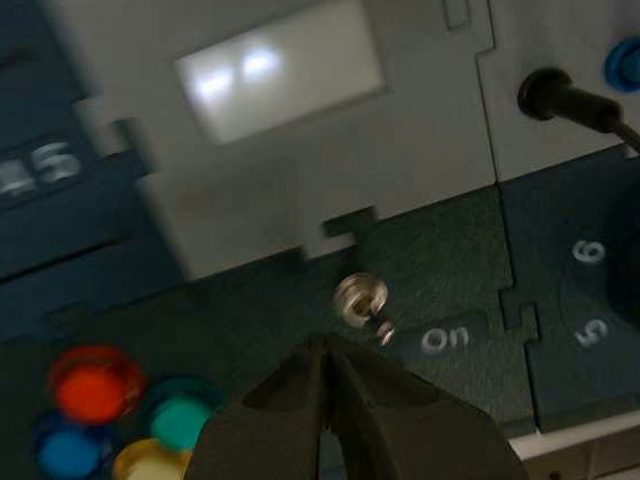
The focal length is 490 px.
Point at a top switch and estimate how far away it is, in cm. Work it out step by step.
Location: (362, 301)
Edge pixels: (355, 327), (383, 281)
Size in pixels = √((383 - 355)² + (327 - 281)²) = 54 px
Physical size ≈ 1.8 cm
Depth = focal length × physical size / size in pixels = 490 × 1.8 / 54 = 16.3 cm
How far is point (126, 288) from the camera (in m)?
0.16
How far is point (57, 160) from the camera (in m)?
0.14
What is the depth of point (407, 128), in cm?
13.9
